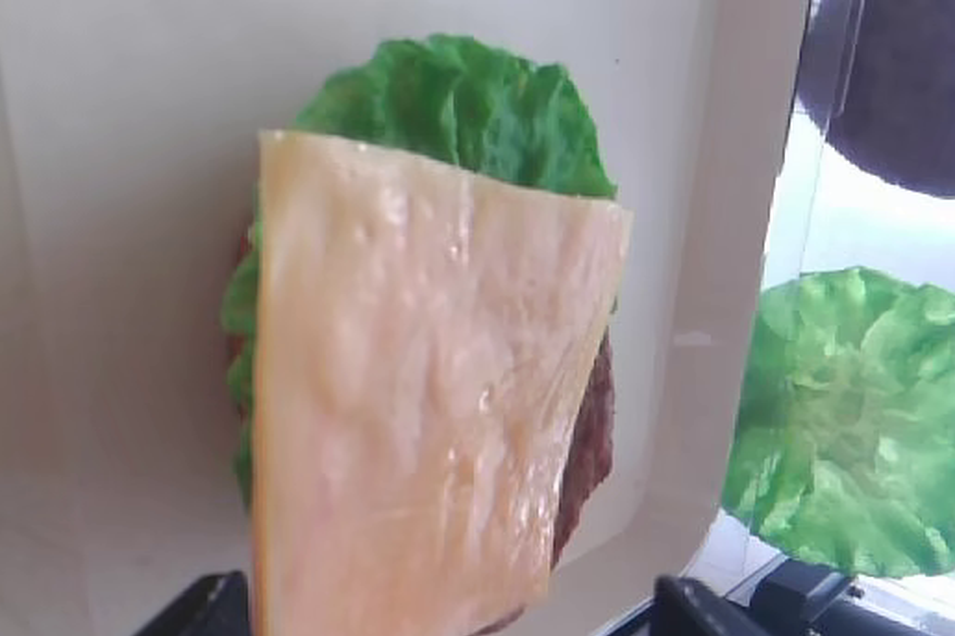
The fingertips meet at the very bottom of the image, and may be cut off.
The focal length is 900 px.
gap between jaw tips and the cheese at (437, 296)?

About 4.7 cm

